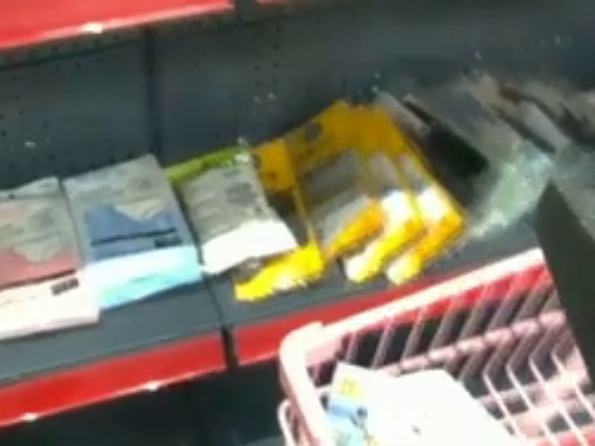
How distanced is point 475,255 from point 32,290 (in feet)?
1.581

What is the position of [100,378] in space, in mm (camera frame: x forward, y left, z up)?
(761, 199, -158)

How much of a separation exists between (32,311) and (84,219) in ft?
0.404

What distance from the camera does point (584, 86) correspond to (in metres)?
1.176

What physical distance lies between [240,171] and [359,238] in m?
0.162

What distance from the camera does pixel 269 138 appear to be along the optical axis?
3.338 ft

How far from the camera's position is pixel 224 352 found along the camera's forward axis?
0.801m

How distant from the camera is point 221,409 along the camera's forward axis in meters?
1.161

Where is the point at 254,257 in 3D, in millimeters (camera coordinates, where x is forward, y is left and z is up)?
(828, 48, -37)

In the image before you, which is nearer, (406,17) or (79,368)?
(79,368)

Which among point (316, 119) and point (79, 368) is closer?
point (79, 368)

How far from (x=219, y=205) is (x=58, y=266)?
0.189 m

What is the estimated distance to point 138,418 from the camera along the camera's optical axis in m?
1.140

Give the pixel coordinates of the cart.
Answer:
(368,354)

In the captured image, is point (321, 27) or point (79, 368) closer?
point (79, 368)

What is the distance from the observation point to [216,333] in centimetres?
79.1

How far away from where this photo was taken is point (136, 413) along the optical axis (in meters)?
1.140

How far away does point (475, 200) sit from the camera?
2.972 ft
